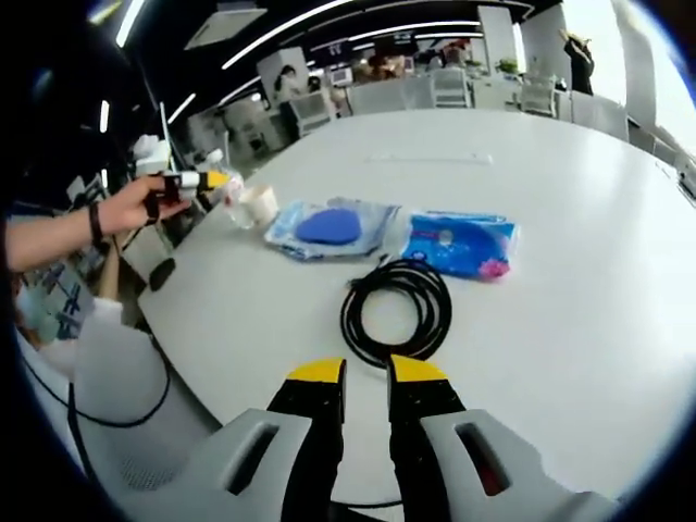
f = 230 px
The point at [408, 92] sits 89.0 cm from the camera.
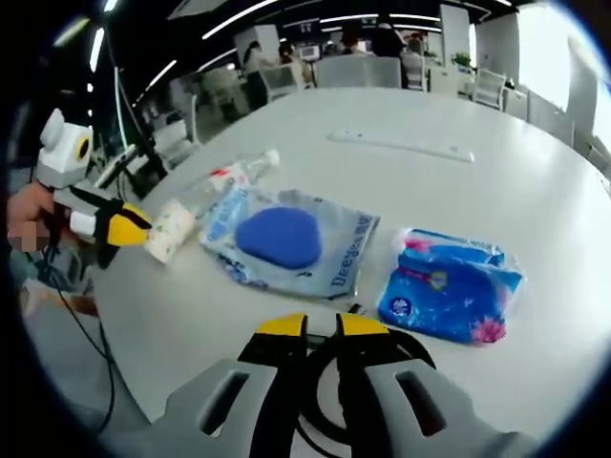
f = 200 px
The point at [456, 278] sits 14.2 cm from the camera.
